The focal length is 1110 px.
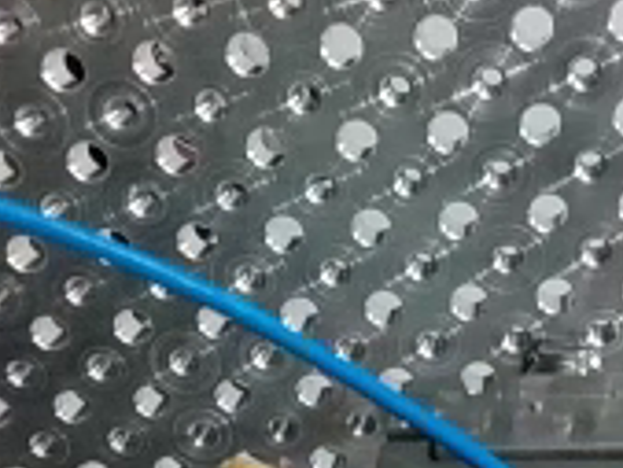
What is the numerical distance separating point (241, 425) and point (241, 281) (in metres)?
0.04

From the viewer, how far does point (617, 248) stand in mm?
238

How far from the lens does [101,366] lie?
10.81 inches

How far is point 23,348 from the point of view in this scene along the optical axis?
0.28 metres

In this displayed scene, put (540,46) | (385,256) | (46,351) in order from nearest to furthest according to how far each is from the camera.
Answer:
(540,46) → (385,256) → (46,351)

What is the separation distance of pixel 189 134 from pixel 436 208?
0.06m

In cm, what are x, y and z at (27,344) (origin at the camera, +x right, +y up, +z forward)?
(-6.6, -2.7, 27.5)

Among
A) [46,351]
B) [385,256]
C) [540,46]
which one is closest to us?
[540,46]

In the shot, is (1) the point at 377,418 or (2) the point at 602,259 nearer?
(2) the point at 602,259

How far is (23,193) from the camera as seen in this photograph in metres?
0.26

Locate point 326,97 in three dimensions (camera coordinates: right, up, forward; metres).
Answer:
(0.003, 0.029, 0.240)

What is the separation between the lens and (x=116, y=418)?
27.8 centimetres

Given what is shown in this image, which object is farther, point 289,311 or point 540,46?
point 289,311

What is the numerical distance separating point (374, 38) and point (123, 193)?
0.218 ft

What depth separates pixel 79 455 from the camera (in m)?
0.28

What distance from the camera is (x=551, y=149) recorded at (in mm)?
234

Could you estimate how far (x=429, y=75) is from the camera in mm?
234

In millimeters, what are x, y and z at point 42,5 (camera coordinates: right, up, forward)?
(-54, 46, 246)

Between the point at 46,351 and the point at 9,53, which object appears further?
the point at 46,351

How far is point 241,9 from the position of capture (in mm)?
238

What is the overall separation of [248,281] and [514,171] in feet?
0.22

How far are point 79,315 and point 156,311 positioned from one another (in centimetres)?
1.8
